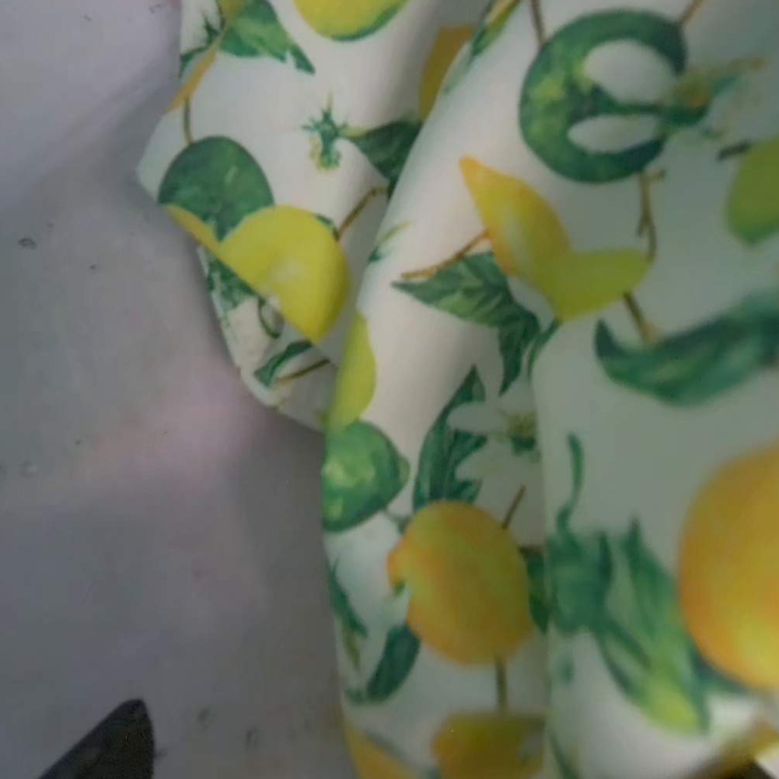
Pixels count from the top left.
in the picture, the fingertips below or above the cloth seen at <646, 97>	below
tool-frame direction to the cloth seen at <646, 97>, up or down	up
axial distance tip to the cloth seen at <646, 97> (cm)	1.9
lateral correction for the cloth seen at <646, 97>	right
